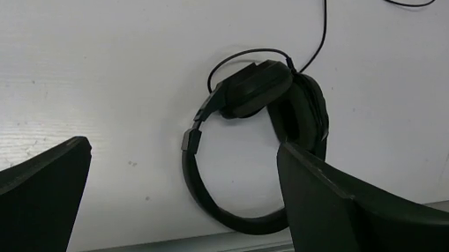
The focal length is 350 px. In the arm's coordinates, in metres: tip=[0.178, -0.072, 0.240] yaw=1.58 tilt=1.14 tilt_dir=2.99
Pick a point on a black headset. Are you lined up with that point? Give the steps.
Black headset: at (258, 90)
Going straight down, the gripper lands at: (118, 170)
Offset right in the image: about 0.129 m
Offset up in the image: about 0.082 m
Image right, in the arm's axes = (cos(yaw), sin(yaw)) = (cos(1.58), sin(1.58)) = (-0.009, 1.000)
Image up, in the arm's axes = (-sin(yaw), cos(yaw)) = (-1.000, -0.009)
Move = offset right * image right + offset up * image up = 0.129 * (-0.009, 1.000) + 0.082 * (-1.000, -0.009) = (-0.083, 0.128) m
Target = tip + move = (0.178, -0.072) + (-0.083, 0.128) = (0.095, 0.056) m
Distance to move = sqrt((-0.083)^2 + 0.128^2) = 0.153 m
Lined up (within 0.02 m)? 0.153 >= 0.02, so no
